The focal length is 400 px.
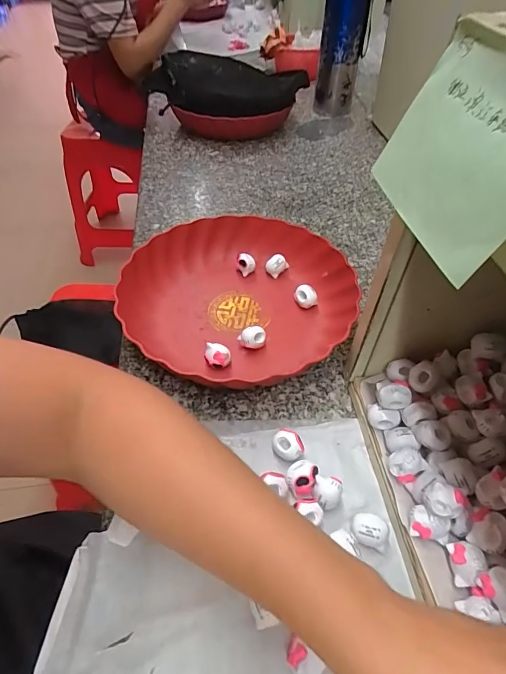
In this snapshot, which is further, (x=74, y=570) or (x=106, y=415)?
(x=74, y=570)

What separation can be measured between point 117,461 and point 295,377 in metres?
0.200

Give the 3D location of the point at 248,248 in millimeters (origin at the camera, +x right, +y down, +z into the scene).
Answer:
(-6, -111, 498)

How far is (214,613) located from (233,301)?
0.297 metres

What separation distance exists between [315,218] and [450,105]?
1.367 feet

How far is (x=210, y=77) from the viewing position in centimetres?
78.2

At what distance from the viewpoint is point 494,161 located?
15.5cm

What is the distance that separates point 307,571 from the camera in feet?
0.569

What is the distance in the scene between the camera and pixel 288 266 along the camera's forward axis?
1.603ft

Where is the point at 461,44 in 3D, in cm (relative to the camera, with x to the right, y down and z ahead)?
(9.3, -13.1, 17.8)

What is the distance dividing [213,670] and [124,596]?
71 millimetres

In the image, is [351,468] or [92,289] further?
[92,289]

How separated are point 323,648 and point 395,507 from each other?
0.500ft

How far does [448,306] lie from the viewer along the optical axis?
0.293 meters

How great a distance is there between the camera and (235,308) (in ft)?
1.480

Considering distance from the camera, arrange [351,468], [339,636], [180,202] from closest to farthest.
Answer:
[339,636] < [351,468] < [180,202]

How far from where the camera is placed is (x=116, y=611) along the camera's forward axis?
0.832ft

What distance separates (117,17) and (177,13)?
378 millimetres

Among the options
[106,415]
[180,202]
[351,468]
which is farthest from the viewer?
[180,202]

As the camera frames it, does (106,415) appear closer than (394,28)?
Yes

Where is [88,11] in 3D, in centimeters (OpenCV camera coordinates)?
(-42.1, -83.0, 101.2)

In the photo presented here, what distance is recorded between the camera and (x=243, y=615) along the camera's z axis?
0.252 meters

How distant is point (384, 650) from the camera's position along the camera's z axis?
0.497 ft
